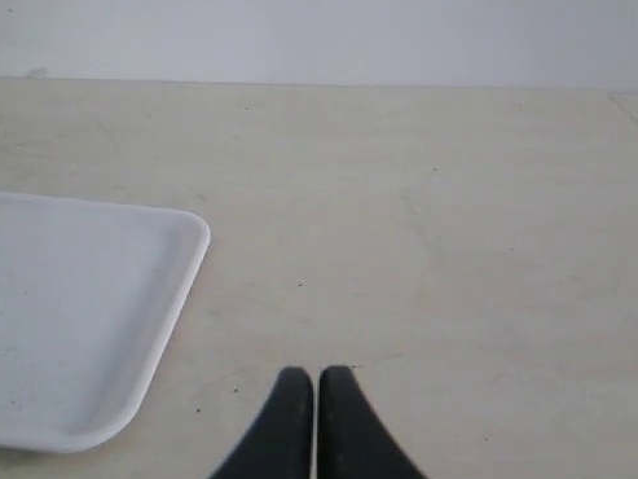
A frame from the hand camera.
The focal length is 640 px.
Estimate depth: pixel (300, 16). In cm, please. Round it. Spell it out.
sixty-two centimetres
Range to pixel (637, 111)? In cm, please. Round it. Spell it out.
sixty-three centimetres
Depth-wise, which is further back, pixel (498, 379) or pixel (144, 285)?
pixel (144, 285)
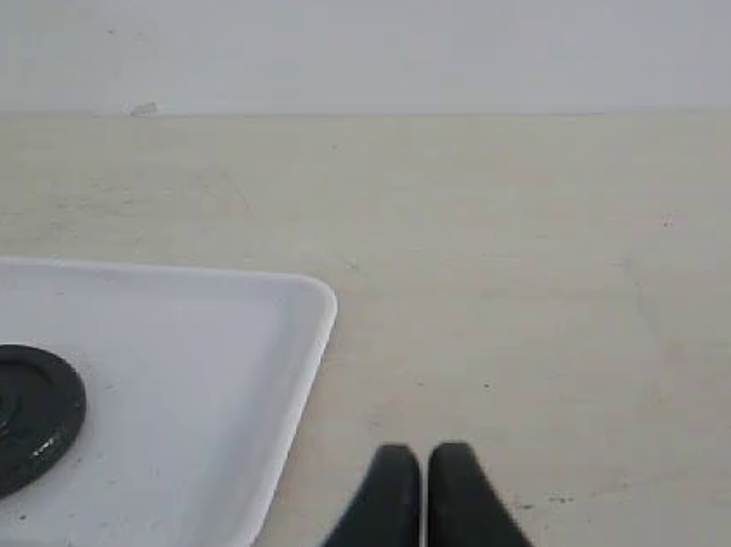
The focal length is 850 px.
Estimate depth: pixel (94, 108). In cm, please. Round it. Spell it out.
seventy centimetres
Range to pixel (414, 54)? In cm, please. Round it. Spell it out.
sixty-four centimetres
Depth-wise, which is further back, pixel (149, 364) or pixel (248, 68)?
pixel (248, 68)
